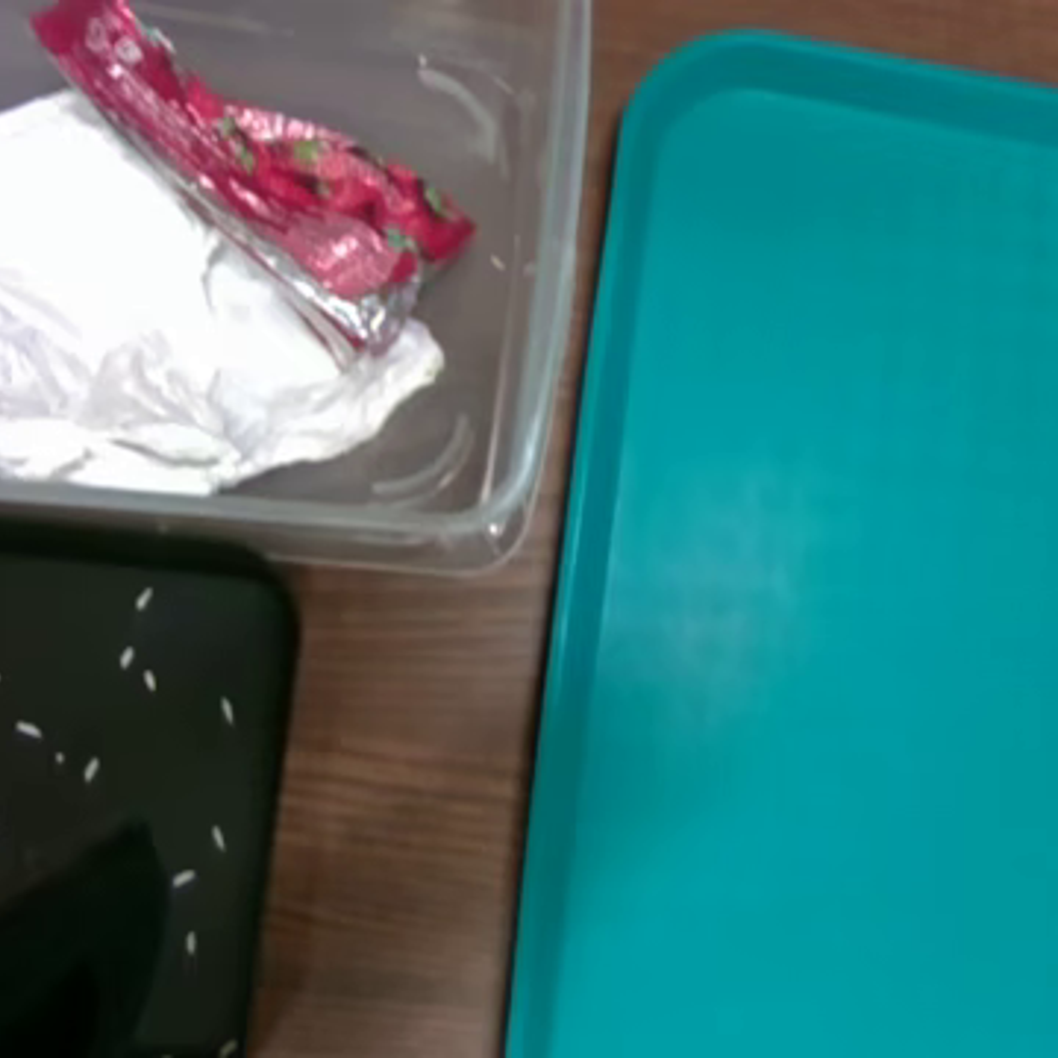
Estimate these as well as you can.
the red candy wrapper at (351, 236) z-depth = 285 mm
